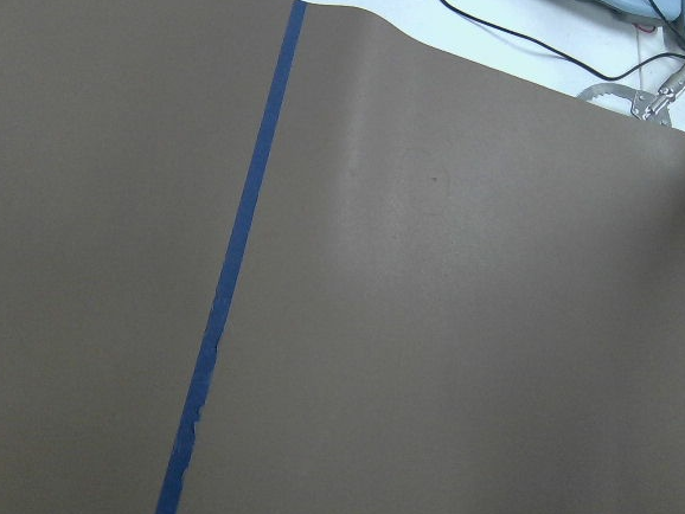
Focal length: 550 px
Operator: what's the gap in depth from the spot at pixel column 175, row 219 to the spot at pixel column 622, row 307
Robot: about 7.3 cm
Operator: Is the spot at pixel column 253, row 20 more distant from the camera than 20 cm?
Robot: yes
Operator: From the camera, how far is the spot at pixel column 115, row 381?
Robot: about 28.3 cm
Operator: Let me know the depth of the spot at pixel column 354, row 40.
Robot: about 40.8 cm
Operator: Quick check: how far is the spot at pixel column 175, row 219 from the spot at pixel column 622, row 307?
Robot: about 31.1 cm
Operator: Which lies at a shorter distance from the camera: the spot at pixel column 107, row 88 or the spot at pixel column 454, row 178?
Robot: the spot at pixel column 107, row 88
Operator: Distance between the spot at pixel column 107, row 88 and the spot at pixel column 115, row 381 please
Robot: about 18.1 cm
